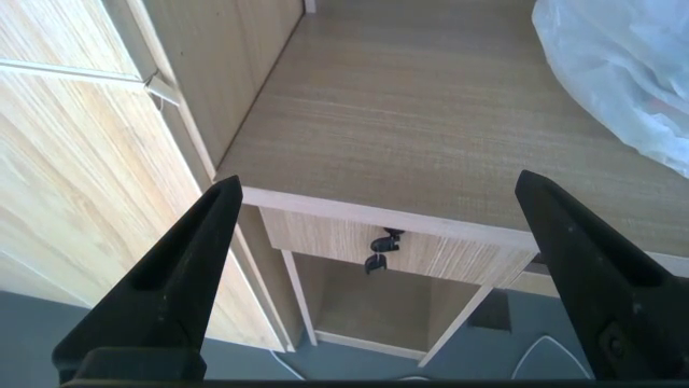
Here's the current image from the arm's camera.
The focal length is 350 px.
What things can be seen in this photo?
There are two black gripper fingers, wooden furniture with a desk-like surface, a whitish plastic bag, a small black object, a grey floor and some pale cables.
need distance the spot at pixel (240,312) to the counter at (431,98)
approx. 457 mm
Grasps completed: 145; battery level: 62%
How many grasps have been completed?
145 grasps have been completed.
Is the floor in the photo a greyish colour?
Yes, the floor is a greyish colour.
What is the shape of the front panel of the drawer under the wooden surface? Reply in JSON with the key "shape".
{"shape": "rectangular"}
